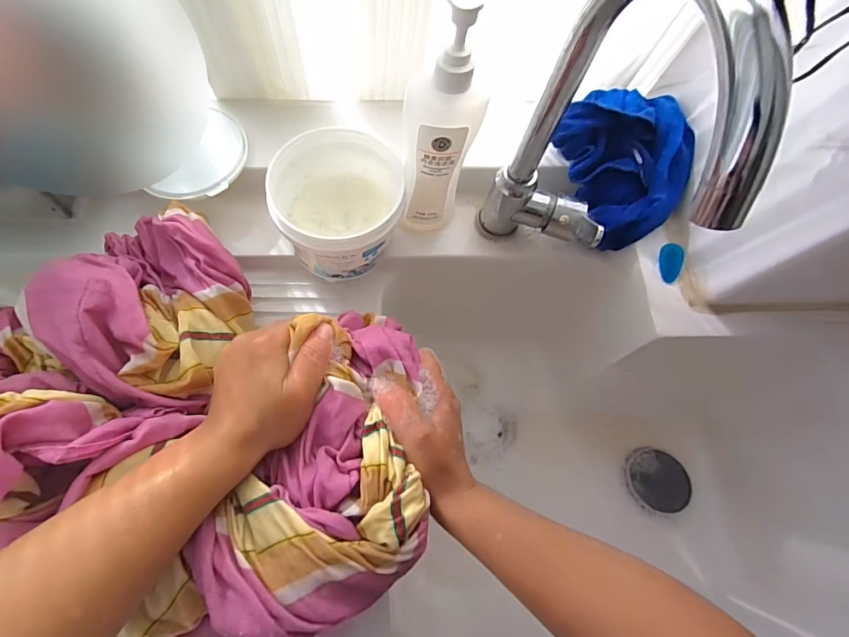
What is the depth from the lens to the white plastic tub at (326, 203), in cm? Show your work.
Opposite edges: (334, 127), (334, 281)
True size across the view ≈ 15.2 cm
Apparent size = 281 − 127 = 154 px
Focal length ≈ 430 px
Distance = focal length × true size ÷ apparent size = 430 × 15.2 ÷ 154 = 42.4 cm
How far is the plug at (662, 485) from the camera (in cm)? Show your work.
Opposite edges: (624, 481), (691, 481)
True size across the view ≈ 8.5 cm
Apparent size = 691 − 624 = 67 px
Distance = focal length × true size ÷ apparent size = 430 × 8.5 ÷ 67 = 54.6 cm
